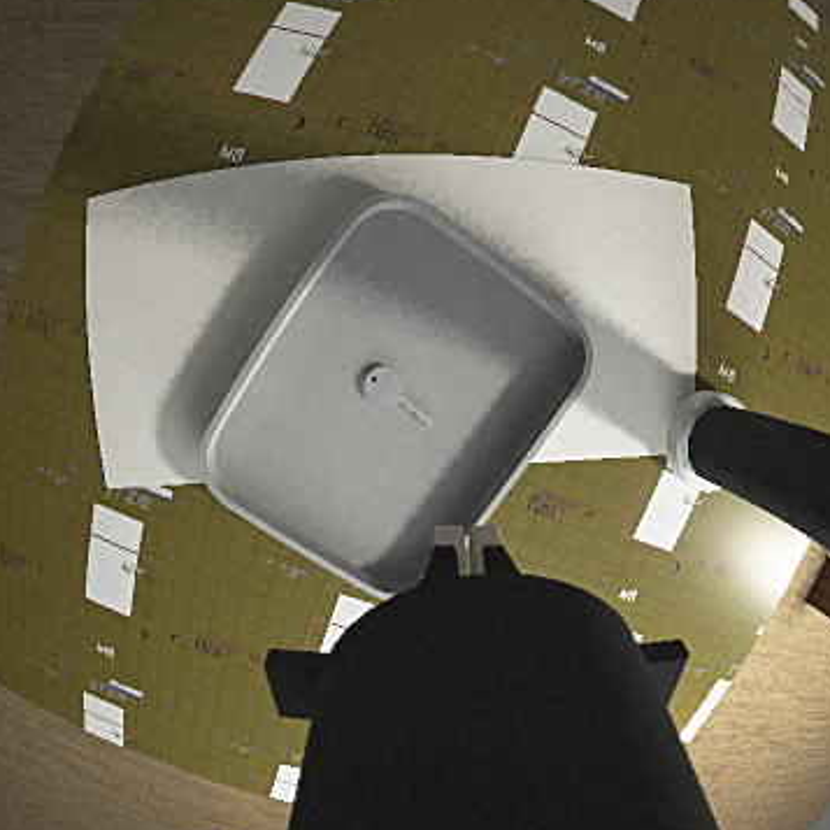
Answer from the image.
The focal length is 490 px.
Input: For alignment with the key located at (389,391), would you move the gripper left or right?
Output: Left
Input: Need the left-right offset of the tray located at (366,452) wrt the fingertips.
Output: 6 cm left
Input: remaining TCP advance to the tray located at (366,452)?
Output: 22 cm
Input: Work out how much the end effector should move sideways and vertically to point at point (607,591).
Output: 15 cm right; 20 cm down
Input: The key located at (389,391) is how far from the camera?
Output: 36 cm
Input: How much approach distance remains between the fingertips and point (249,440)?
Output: 21 cm
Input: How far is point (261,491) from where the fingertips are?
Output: 26 cm
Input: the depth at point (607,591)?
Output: 43 cm
